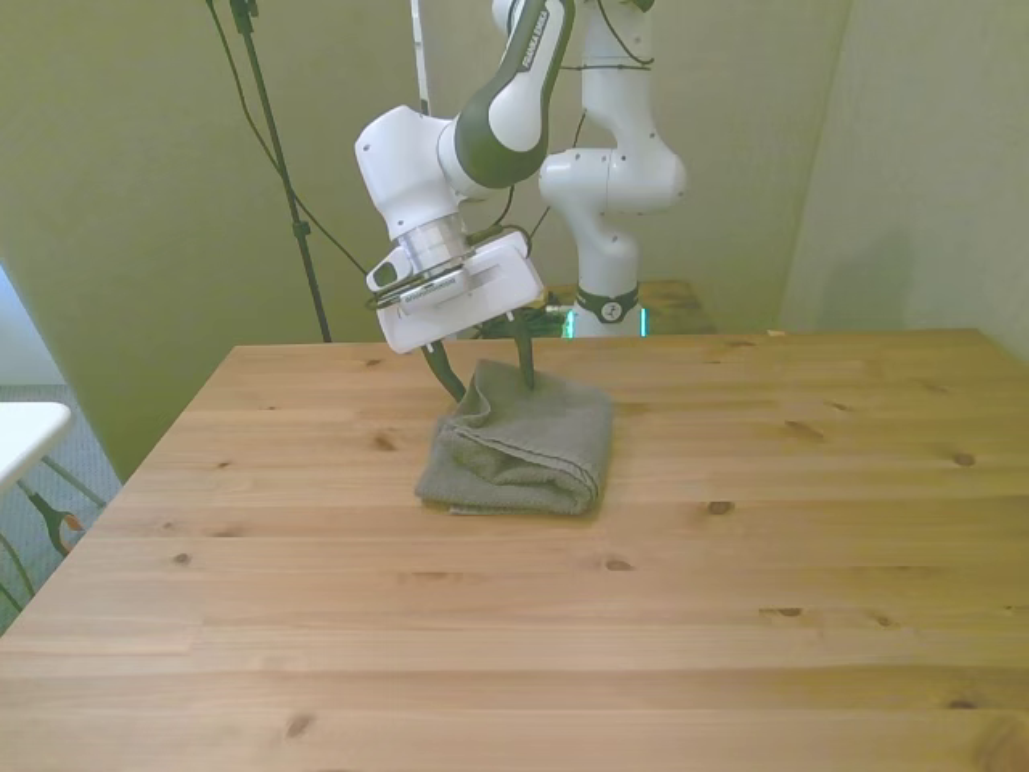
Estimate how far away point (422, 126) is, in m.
0.711
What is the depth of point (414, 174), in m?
0.686
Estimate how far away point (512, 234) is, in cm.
71.7
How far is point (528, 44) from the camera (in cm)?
67.3
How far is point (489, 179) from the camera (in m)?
0.666
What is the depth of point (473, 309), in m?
0.737
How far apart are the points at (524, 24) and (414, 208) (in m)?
0.227
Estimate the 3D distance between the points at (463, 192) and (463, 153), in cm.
7.5
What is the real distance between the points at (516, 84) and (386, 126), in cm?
14.5
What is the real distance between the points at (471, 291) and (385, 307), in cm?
10.9
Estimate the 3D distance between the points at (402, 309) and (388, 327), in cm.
2.8
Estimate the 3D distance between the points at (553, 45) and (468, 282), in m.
0.272
